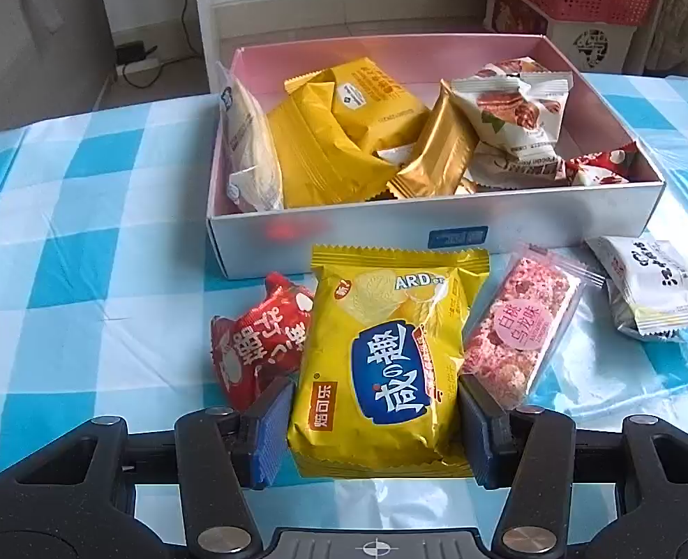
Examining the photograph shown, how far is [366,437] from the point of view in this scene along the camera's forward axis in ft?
0.418

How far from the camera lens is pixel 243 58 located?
0.372m

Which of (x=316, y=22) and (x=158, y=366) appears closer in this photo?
(x=158, y=366)

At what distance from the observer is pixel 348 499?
204 millimetres

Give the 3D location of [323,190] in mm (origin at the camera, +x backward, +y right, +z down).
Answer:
(-273, -11, -47)

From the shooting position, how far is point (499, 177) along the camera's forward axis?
0.300 metres

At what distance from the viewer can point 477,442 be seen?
0.106 m

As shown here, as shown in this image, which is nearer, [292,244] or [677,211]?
[292,244]

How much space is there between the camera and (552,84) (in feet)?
0.947

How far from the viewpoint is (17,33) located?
0.549 meters

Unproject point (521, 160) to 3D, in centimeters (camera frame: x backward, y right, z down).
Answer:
(-28.5, 10.3, -6.9)

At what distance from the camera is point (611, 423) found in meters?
0.213

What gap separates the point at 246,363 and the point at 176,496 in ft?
0.221

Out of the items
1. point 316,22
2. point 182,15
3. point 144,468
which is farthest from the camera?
point 316,22

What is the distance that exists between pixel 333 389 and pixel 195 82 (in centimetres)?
106.8

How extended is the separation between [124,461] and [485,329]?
172 millimetres

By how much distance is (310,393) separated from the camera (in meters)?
0.136

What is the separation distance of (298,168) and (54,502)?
234mm

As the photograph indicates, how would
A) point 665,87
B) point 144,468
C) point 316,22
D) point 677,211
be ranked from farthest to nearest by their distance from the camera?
point 316,22 > point 665,87 > point 677,211 > point 144,468

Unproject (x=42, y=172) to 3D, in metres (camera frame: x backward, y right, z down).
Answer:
(-0.342, -0.230, -0.078)

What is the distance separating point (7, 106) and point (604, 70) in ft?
3.913

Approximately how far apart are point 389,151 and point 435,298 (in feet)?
0.575
